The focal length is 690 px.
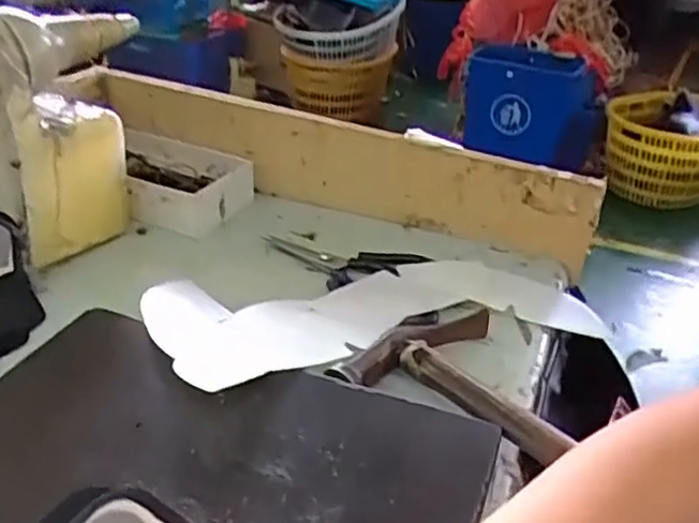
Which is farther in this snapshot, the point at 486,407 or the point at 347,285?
the point at 347,285

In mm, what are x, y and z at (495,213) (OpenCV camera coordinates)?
(138, -45, 648)

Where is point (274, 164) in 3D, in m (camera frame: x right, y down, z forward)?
(-0.077, -0.101, 0.716)

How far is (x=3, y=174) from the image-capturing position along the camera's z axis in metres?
0.535

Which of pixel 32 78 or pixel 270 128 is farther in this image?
pixel 270 128

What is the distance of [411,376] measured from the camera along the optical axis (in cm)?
47.7

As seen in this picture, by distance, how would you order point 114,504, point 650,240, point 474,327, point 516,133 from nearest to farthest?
point 114,504 → point 474,327 → point 650,240 → point 516,133

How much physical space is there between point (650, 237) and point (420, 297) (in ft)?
6.855

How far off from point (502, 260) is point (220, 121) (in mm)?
320

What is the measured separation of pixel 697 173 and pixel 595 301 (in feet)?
3.109

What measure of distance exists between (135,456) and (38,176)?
27.6 cm

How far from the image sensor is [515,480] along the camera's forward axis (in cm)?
42.2

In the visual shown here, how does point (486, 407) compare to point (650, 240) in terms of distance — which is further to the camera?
point (650, 240)

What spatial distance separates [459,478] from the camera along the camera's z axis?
0.377 meters

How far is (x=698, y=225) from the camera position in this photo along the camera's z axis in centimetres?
265.5

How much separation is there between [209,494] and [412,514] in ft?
0.346

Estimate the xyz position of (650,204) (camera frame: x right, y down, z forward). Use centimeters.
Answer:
(114.2, -21.8, 261.8)

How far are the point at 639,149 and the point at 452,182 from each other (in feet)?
7.048

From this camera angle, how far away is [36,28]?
55.7 cm

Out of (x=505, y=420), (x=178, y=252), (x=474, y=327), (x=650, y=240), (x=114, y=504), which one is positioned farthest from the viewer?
(x=650, y=240)

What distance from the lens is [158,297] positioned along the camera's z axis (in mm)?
520

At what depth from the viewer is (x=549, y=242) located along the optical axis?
2.160 ft

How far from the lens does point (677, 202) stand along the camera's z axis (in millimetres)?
2641
